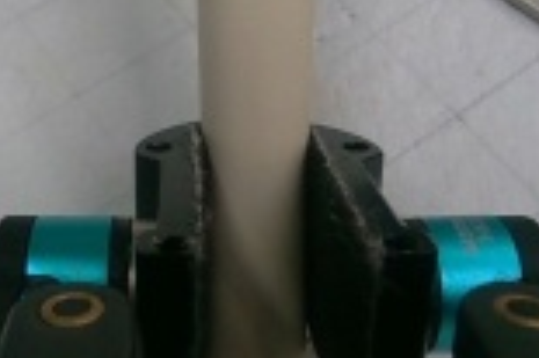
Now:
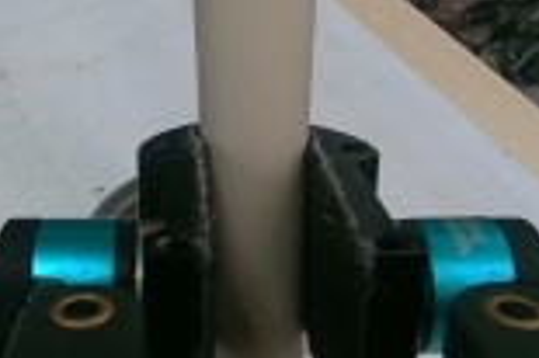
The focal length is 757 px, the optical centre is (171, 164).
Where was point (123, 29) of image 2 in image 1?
out of view
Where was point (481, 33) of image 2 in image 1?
out of view
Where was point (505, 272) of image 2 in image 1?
on the gripper
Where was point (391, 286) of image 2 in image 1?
on the gripper
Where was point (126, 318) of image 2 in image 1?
on the gripper
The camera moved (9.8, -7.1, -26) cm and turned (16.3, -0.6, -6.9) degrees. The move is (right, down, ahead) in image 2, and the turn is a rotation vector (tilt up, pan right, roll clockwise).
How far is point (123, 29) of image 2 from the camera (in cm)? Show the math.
In image 1: out of view, so can't triangulate
Depth ≈ 56.5 cm
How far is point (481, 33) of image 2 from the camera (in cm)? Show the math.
In image 1: out of view, so can't triangulate
Depth ≈ 165.0 cm
